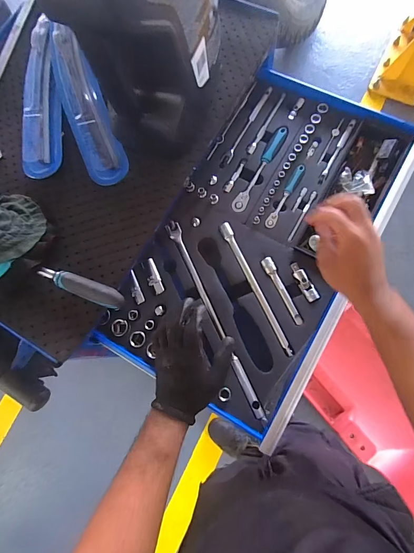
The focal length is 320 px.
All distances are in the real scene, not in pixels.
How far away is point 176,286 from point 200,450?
102.1 cm

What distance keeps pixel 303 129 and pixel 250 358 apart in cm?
42.8

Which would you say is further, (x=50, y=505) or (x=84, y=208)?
(x=50, y=505)

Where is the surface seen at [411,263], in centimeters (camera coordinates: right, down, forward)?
(85.6, -5.4, 132.6)

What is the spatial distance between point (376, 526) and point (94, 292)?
20.16 inches

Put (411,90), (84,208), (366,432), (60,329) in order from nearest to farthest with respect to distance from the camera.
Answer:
(60,329)
(84,208)
(366,432)
(411,90)

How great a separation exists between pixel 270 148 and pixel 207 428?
1.127 metres

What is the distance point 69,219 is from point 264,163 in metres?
0.357

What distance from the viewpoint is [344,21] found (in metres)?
1.828

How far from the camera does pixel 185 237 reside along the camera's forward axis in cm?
56.8

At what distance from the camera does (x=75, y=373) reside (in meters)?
1.438

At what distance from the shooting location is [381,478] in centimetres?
110.3

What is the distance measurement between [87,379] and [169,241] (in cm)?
115.2

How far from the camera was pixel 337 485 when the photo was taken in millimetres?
535

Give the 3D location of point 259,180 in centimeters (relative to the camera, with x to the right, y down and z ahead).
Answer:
(9.6, -17.7, 58.1)

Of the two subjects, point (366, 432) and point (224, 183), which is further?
point (366, 432)

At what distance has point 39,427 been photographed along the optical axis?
1.420m

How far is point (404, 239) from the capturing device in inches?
52.91

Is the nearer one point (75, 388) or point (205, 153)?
point (205, 153)

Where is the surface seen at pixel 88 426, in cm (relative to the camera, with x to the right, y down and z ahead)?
(-55.2, 69.6, 146.8)

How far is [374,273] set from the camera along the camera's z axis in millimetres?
399

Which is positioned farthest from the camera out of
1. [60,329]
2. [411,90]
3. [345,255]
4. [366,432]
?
[411,90]

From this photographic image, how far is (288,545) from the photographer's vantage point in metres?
0.296
